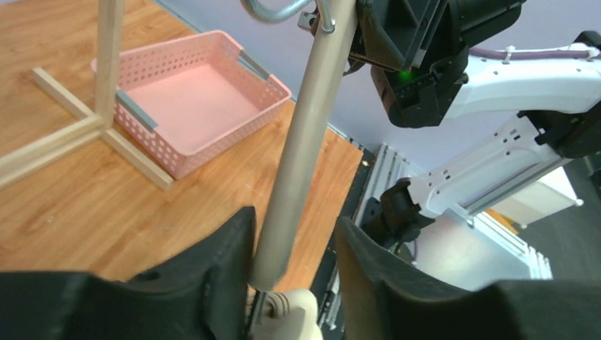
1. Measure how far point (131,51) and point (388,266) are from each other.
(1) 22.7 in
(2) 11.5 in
1
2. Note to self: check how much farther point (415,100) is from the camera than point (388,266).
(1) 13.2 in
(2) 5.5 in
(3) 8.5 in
3
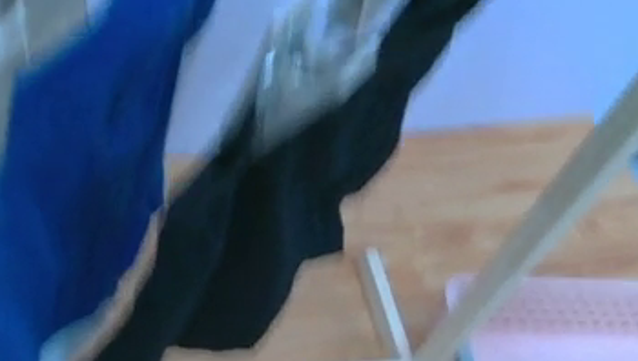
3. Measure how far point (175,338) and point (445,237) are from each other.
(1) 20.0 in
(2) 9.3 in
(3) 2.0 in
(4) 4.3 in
1
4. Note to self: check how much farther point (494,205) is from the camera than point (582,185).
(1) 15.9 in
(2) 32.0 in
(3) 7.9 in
1
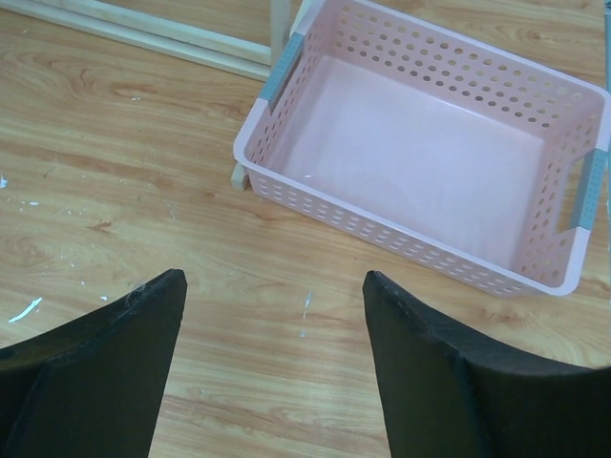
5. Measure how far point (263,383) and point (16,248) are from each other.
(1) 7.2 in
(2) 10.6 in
2
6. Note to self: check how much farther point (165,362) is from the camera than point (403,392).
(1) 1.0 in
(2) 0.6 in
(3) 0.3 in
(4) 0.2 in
1
